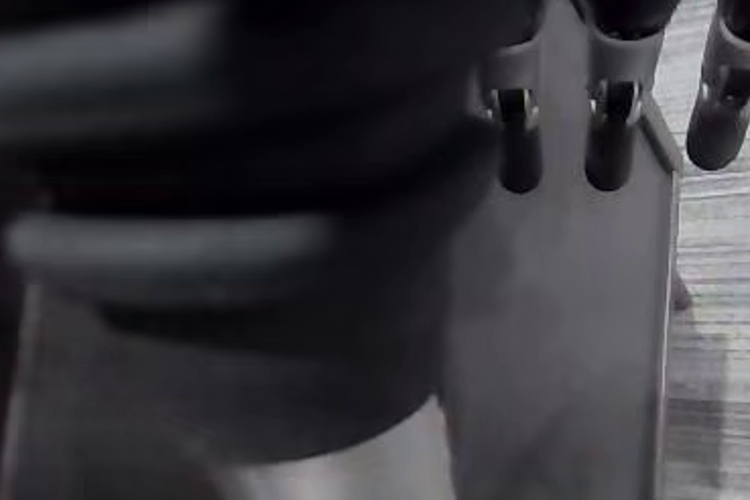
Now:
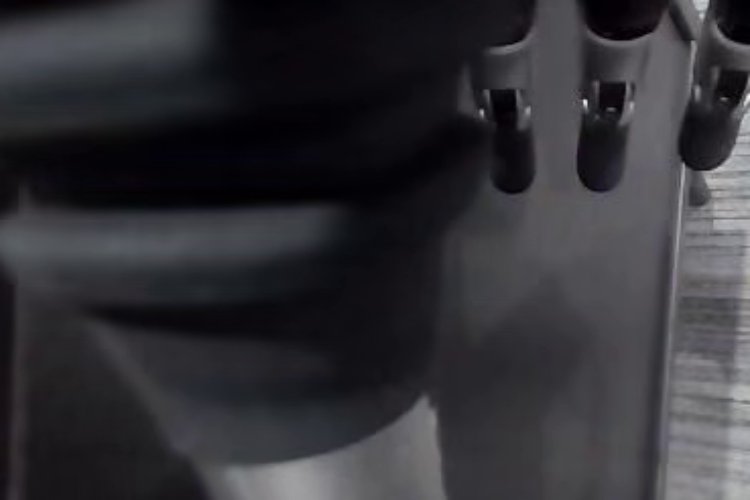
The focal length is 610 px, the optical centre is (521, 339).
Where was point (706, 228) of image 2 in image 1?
[688, 332]
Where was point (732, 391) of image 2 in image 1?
[720, 495]
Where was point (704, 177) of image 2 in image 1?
[684, 283]
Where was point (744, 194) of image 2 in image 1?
[724, 300]
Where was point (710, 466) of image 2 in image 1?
out of view
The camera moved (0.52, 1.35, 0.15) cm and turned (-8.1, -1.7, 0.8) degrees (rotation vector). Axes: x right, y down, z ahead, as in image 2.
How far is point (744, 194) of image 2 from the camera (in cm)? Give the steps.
In image 1: (724, 300)
Lens distortion: small
Without the rotation = (724, 300) rotated by (8.1, 1.7, -0.8) degrees = (747, 208)
Disparity in y = 208 - 194 = 14 px
Pixels from centre = 208 - 339 = -131 px
Depth = (focal length * move down - pixels from centre * move ahead) / disparity = (610 * 1.35 - (-131) * 0.15) / 14 = (823.5 - (-19.65)) / 14 = 843.15 / 14 = 60.2 cm
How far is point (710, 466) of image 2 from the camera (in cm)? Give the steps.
In image 1: out of view, so can't triangulate
Depth ≈ 59.5 cm
